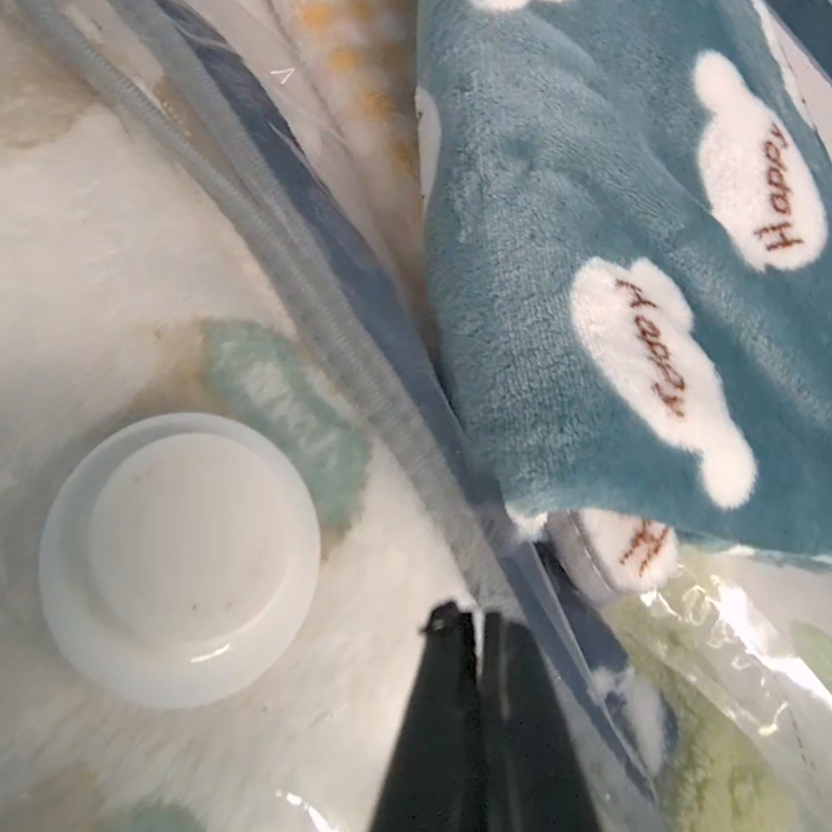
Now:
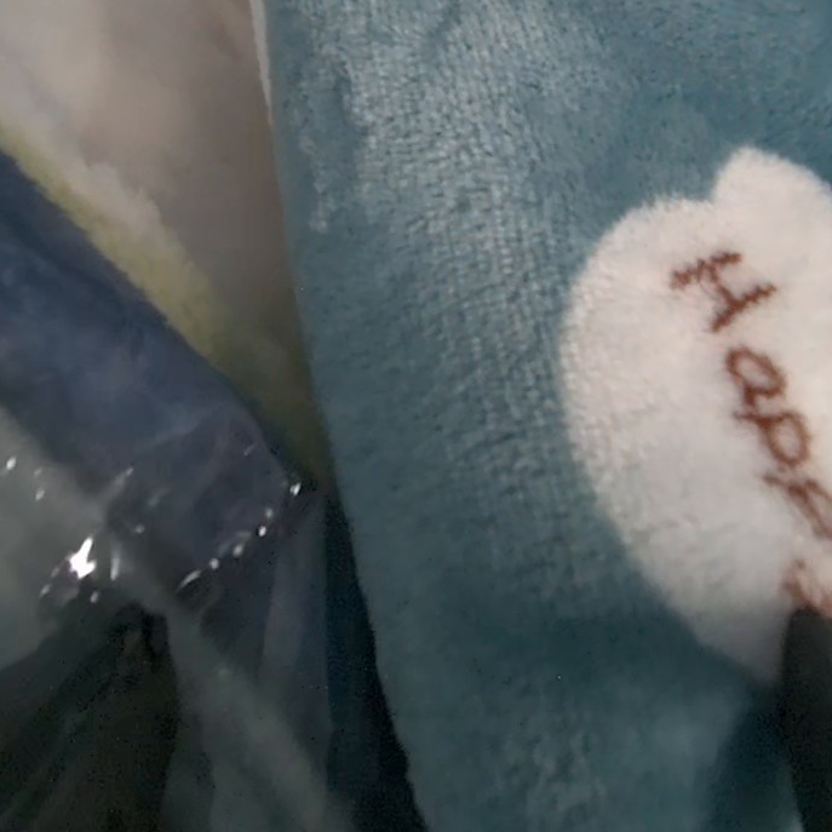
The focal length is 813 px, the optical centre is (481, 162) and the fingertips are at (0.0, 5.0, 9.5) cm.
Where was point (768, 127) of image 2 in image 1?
[656, 254]
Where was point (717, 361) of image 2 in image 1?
[632, 317]
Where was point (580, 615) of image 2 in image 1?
[571, 381]
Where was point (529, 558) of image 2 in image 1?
[553, 362]
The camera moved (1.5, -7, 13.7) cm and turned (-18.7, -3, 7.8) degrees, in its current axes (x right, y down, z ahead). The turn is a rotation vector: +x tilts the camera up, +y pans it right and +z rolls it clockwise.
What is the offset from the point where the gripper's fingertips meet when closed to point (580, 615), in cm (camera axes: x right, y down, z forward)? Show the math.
In image 1: (571, 381)
Lens distortion: small
Without the rotation = (571, 381) rotated by (18.7, 3, -7.8) degrees = (622, 95)
Shift in y = 95 - 615 = -520 px
Pixels from centre = 95 - 162 = -67 px
Depth = (focal length * move down - pixels from centre * move ahead) / shift = (813 * (-7) - (-67) * 13.7) / (-520) = (-5691 - (-917.9)) / (-520) = -4773.1 / (-520) = 9.2 cm
Right of the camera ≈ 1.1 cm
Down from the camera ≈ 4.8 cm
Offset = (right, down, depth) - fingertips = (1.1, 4.8, 9.2) - (0.0, 5.0, 9.5) = (1.1, -0.2, -0.3) cm
Between the fingers? yes
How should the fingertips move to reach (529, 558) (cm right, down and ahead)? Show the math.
In image 1: (553, 362)
Lens distortion: small
Without the rotation = (553, 362) rotated by (18.7, 3, -7.8) degrees = (602, 79)
Shift in y = 79 - 558 = -479 px
Pixels from centre = 79 - 162 = -83 px
Depth = (focal length * move down - pixels from centre * move ahead) / shift = (813 * (-7) - (-83) * 13.7) / (-479) = (-5691 - (-1137.1)) / (-479) = -4553.9 / (-479) = 9.5 cm
Right of the camera ≈ 0.6 cm
Down from the camera ≈ 4.3 cm
Offset = (right, down, depth) - fingertips = (0.6, 4.3, 9.5) - (0.0, 5.0, 9.5) = (0.6, -0.7, 0.0) cm
Between the fingers? yes
